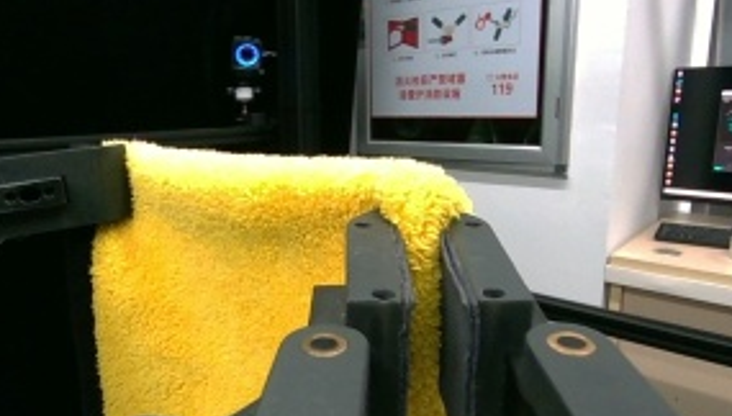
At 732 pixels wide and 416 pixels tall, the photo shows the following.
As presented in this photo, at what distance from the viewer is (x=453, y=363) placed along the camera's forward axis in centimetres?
8.8

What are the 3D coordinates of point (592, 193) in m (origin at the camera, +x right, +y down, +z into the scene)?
(0.510, -0.031, 1.261)

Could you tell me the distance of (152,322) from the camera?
176mm

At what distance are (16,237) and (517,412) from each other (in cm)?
15.4

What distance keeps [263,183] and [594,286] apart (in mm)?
1290

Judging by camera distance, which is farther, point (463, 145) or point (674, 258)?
point (463, 145)

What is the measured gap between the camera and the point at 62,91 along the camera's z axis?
1.14 m

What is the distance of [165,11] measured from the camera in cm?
127.6

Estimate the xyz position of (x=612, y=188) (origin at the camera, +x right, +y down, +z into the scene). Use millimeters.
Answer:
(545, -42, 1236)

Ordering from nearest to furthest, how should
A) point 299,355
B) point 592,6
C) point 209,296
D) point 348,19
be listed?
point 299,355, point 209,296, point 592,6, point 348,19

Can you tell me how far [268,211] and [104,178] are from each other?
0.07 m

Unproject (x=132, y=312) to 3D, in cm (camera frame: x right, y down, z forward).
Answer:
(-7.5, 3.3, 17.7)

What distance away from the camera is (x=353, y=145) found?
1.62 meters

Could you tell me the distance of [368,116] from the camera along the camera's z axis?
161.8 cm

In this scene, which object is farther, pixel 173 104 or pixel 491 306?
pixel 173 104

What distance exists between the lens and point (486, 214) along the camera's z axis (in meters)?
1.45

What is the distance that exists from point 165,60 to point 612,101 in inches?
39.59

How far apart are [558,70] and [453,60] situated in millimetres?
274

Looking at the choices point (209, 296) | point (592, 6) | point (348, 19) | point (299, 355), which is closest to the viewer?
point (299, 355)

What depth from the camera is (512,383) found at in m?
0.08

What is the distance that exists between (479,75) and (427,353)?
135.3cm

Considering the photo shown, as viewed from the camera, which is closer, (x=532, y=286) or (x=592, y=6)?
(x=592, y=6)

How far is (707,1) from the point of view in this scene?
1609 mm
